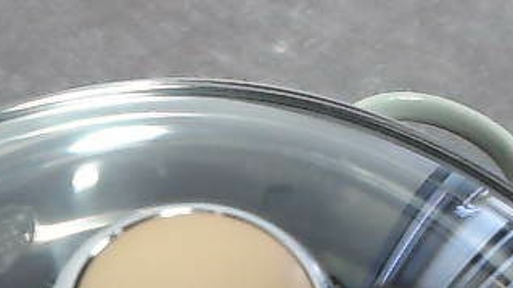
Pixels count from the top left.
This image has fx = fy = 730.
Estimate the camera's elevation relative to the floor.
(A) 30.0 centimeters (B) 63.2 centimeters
(A)
